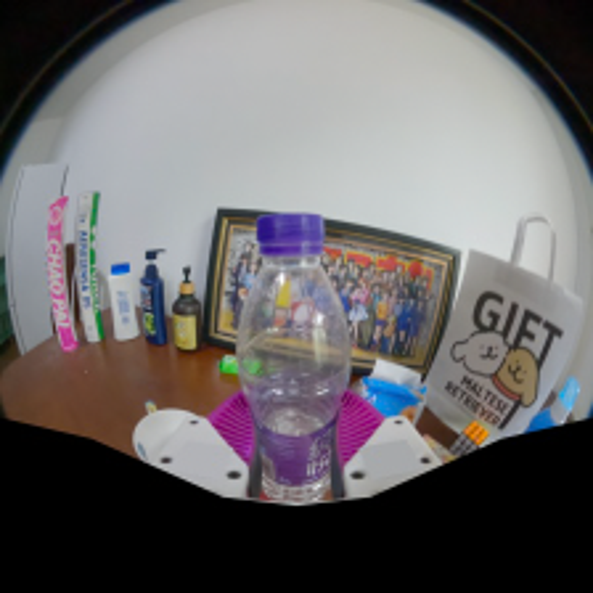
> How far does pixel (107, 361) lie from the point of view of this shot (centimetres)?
Looks like 37.8 centimetres.
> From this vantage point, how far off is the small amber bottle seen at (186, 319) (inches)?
I'd estimate 18.7 inches.
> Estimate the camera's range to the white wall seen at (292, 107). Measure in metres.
Estimated at 0.473 metres.
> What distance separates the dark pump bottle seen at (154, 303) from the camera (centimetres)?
Depth: 47.2 centimetres.
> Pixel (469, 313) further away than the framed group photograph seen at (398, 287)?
no
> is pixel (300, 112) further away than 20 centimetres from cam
yes
